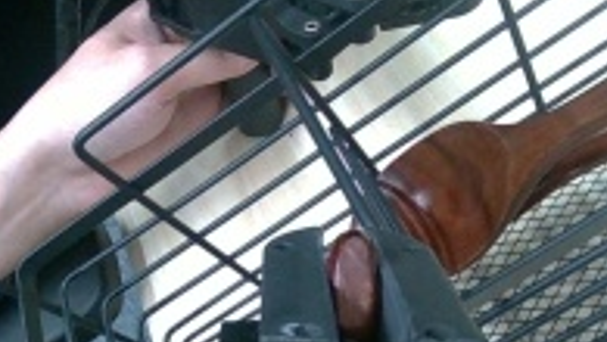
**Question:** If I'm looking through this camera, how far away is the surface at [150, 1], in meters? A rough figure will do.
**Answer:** Roughly 0.27 meters

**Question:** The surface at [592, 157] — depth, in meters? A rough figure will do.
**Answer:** Roughly 0.15 meters

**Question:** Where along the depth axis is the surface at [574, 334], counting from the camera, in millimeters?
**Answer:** Roughly 226 millimeters

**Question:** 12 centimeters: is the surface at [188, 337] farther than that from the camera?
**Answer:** Yes

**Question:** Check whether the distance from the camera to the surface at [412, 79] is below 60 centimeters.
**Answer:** Yes

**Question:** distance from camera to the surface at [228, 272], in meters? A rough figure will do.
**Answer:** Roughly 0.32 meters

